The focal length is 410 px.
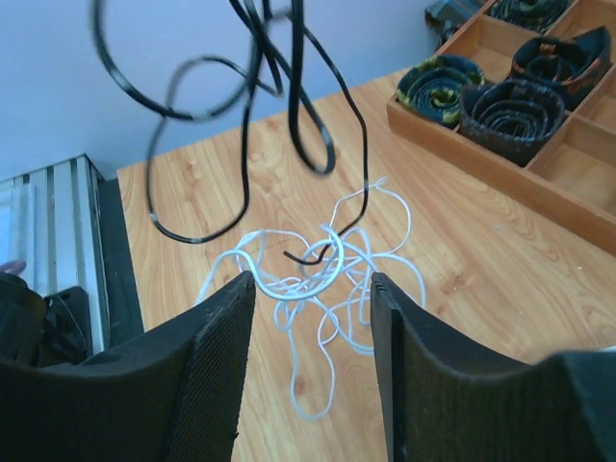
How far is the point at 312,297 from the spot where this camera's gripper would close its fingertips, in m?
0.246

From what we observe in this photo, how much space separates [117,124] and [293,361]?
1.273ft

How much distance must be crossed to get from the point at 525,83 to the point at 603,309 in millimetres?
232

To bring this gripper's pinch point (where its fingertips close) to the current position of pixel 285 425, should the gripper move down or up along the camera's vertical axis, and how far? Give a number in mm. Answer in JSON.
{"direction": "down", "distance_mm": 137}

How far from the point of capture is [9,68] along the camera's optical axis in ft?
1.494

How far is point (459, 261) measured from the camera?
394mm

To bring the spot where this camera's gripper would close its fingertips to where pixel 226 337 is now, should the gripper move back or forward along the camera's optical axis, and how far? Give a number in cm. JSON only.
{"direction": "back", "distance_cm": 4.2}

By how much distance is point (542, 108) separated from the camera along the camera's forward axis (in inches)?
16.00

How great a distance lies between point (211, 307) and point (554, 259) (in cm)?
37.8

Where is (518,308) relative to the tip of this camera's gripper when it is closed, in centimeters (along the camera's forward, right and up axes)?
(20.9, 18.6, -5.0)

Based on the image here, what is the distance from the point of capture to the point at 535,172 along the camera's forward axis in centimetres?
41.6

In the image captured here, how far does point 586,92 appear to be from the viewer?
0.403 metres

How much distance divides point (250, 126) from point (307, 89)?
0.111 m

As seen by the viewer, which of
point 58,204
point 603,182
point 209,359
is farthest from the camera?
point 58,204

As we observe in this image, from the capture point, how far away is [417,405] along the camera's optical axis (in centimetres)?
7.1

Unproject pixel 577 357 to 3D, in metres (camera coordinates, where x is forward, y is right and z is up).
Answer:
(0.033, 0.022, -0.010)

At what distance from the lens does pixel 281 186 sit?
0.482 metres

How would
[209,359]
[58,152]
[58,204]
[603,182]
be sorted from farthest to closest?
[58,152]
[58,204]
[603,182]
[209,359]

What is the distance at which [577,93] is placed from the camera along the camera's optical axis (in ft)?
1.305

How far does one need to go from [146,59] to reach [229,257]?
26.3 cm

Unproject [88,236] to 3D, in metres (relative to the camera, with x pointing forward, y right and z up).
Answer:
(0.477, -0.246, -0.006)

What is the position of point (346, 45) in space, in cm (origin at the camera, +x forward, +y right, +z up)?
(57.5, 5.5, 26.0)

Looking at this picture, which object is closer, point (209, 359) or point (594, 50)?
point (209, 359)

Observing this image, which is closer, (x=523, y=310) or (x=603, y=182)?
(x=523, y=310)

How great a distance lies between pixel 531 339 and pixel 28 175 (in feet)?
2.006

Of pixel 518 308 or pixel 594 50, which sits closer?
pixel 518 308

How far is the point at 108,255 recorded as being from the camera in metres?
0.468
